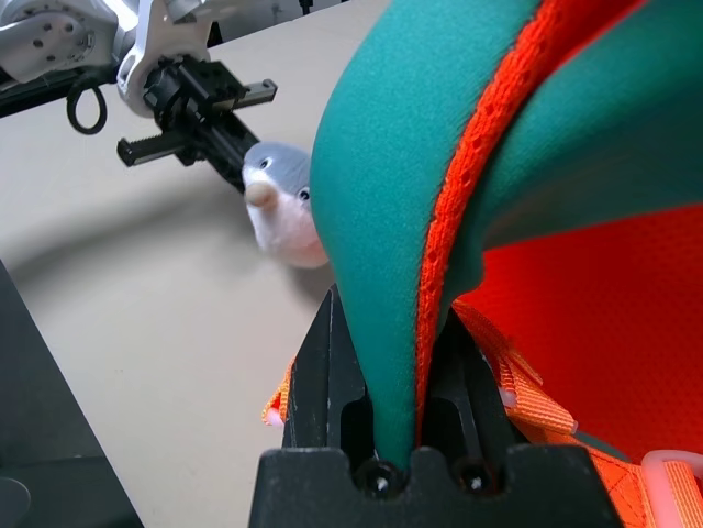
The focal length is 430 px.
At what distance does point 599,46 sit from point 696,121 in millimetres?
22

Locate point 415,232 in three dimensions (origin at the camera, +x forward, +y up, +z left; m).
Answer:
(0.075, 0.005, -0.012)

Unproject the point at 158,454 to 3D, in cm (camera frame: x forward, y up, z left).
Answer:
(25.5, -11.4, 11.0)

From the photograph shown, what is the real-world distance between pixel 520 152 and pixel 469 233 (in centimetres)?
1.6

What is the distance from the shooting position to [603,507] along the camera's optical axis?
0.189 feet

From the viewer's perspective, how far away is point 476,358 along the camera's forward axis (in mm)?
86

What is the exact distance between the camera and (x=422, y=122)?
0.245 ft

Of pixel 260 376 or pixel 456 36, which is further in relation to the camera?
pixel 260 376

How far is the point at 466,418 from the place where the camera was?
7.5cm

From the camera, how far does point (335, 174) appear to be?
0.087m

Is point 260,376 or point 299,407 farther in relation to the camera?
point 260,376

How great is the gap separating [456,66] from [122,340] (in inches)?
12.74

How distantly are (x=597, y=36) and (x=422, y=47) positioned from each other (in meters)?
0.028

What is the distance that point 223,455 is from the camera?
0.251 m

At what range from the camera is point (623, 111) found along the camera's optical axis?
0.221ft

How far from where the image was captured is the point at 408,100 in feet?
0.250

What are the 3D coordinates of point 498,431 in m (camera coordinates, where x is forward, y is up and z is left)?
(0.073, -0.029, -0.026)

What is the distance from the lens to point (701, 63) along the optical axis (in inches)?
2.58

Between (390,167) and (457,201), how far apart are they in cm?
1.4

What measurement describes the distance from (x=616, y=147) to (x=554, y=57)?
0.062 feet

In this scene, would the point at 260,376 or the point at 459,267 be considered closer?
the point at 459,267
